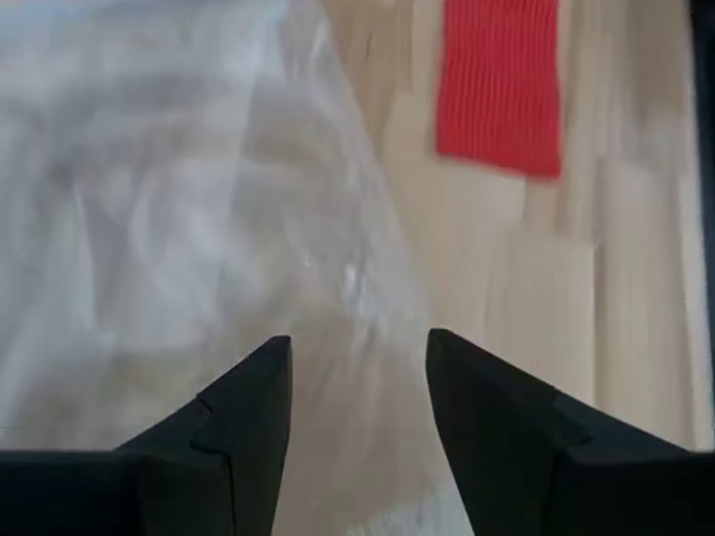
The bag at pixel (x=102, y=224) lies roughly 8.1 cm from the fingertips.
The TCP reaches the bandage at pixel (x=501, y=82) after a tool-frame translation of 6.2 cm right, 6.1 cm up and 10.0 cm forward.
